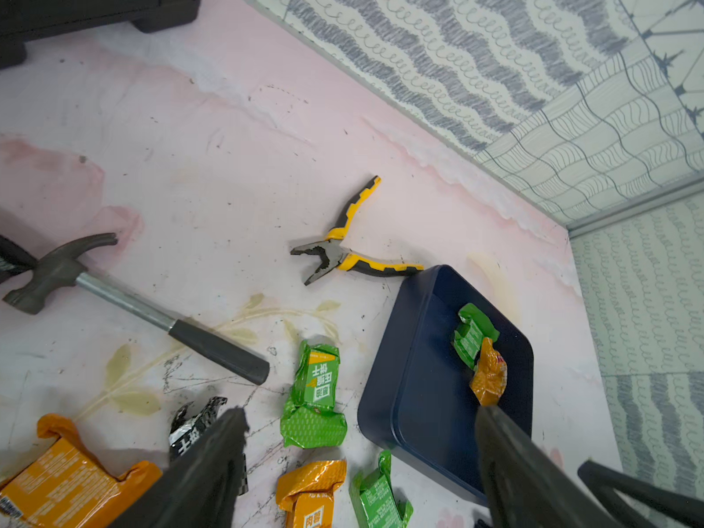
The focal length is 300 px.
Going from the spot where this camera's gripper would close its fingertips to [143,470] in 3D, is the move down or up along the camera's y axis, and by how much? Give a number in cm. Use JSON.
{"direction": "down", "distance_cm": 7.5}

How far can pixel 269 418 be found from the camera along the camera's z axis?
0.828 feet

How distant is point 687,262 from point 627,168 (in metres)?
0.216

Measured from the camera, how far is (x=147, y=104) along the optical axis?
275 mm

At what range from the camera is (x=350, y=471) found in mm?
274

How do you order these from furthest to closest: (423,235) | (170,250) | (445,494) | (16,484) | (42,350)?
(423,235) → (445,494) → (170,250) → (42,350) → (16,484)

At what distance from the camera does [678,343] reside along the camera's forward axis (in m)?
0.566

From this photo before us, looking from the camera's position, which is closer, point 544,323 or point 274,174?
point 274,174

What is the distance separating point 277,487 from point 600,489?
0.224 m

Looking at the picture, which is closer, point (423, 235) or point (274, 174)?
point (274, 174)

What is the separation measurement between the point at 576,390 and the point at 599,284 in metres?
0.322

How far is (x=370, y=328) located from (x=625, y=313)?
677 mm

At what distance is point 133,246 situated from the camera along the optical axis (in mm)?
238

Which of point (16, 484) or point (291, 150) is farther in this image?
point (291, 150)

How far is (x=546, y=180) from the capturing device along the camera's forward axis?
0.640m

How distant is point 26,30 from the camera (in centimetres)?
21.1

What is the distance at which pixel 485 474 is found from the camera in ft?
0.306

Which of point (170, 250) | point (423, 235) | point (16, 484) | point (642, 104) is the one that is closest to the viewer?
point (16, 484)

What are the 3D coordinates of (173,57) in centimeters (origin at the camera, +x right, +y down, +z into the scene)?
(-18.1, -19.7, 30.3)

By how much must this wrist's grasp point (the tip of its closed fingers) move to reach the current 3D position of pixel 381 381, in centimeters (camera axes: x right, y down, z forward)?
(2.5, 5.7, 19.2)

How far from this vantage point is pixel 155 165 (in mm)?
263

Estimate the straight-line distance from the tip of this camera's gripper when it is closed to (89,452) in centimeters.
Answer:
18.9

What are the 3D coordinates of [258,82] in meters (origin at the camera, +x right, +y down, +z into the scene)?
(-0.111, -0.202, 0.350)

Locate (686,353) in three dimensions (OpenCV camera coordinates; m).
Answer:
(0.645, 0.161, 0.552)

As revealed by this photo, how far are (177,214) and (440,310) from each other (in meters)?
0.315

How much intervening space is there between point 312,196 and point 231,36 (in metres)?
0.204

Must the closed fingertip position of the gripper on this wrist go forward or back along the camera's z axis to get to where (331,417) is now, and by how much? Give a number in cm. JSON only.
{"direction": "forward", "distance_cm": 16.4}
